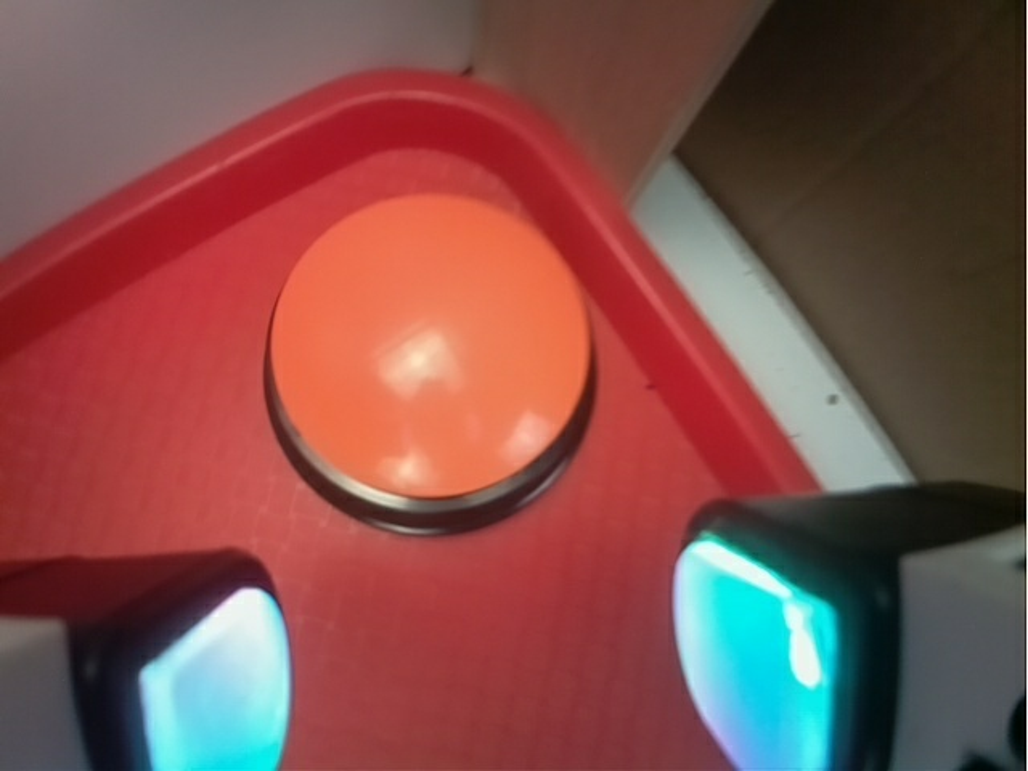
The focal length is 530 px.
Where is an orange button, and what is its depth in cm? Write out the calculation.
Position in the image: (429, 354)
Endpoints: (270, 345), (590, 345)
Size in the image = 590 - 270 = 320 px
Real size ≈ 7.0 cm
Depth = focal length · real size / size in the image = 530 · 7.0 / 320 = 11.6 cm
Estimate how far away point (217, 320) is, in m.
0.148
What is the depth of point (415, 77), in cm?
15.5
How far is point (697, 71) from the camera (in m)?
0.105
